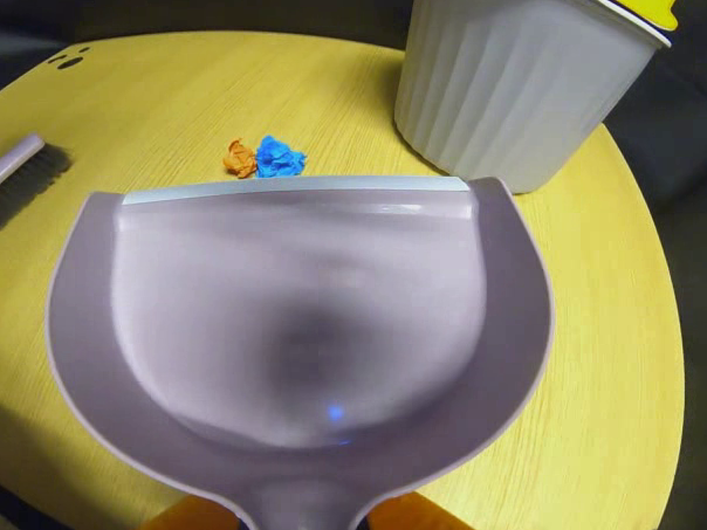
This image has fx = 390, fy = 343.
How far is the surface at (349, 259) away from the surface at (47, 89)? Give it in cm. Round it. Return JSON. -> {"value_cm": 66}
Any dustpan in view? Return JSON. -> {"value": true}
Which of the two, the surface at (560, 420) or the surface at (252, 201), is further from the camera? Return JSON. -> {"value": "surface at (560, 420)"}
